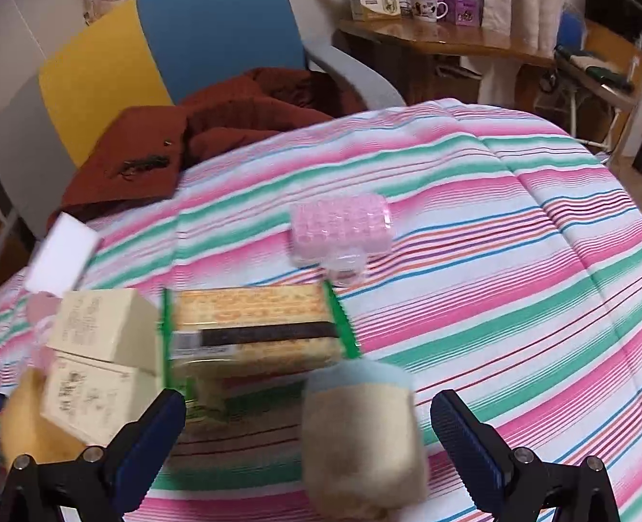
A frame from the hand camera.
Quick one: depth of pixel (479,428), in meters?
0.074 meters.
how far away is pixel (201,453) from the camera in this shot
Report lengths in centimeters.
14.2 centimeters.
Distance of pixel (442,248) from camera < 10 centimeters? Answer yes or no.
No.
